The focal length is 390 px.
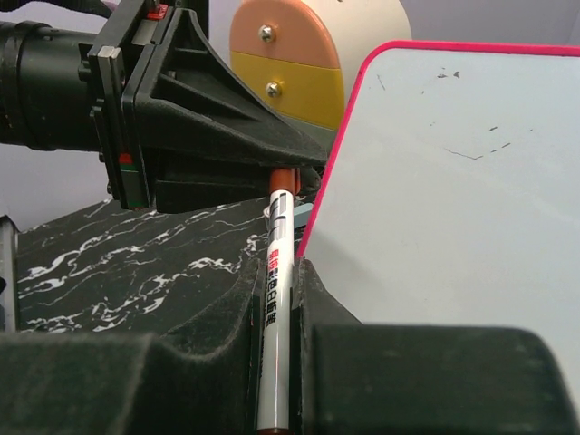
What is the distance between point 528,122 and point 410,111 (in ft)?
0.247

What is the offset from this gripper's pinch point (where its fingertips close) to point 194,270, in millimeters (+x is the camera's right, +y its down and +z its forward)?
(-112, 45, 330)

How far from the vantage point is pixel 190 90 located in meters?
0.170

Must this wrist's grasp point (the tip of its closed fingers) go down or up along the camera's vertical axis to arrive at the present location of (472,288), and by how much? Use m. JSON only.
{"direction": "down", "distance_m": 0.024}

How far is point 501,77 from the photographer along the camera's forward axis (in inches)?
9.47

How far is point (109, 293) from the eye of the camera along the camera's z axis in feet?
1.536

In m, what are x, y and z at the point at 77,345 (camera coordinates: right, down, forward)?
(-0.018, 0.011, 0.033)

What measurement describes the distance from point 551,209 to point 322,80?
341mm

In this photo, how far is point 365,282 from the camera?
27.6 cm

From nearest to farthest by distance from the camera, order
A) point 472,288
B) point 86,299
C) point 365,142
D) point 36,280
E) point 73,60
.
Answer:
point 73,60 < point 472,288 < point 365,142 < point 86,299 < point 36,280

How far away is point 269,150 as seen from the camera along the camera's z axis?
6.70 inches

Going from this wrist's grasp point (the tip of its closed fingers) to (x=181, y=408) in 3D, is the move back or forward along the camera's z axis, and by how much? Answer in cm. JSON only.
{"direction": "back", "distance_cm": 11.4}

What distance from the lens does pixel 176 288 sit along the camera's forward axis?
1.504 ft

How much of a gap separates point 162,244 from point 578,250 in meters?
0.460

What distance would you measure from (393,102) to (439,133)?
4.4 centimetres

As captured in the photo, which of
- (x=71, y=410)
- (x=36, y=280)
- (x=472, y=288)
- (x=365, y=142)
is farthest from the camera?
(x=36, y=280)

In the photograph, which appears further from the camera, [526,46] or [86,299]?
[86,299]

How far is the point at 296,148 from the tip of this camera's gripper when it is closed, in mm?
57

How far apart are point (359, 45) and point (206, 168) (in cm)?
37.9

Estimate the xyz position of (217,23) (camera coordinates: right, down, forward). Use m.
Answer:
(-0.118, -0.320, 0.651)

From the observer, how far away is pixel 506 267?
0.223 m

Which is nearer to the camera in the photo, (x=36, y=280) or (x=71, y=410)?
(x=71, y=410)

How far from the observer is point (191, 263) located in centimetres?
49.0

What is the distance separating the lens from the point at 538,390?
31 mm

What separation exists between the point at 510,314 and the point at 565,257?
0.043m

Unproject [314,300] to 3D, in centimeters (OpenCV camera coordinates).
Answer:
(0.6, 2.1, 9.8)

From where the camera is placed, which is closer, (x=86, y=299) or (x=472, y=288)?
(x=472, y=288)
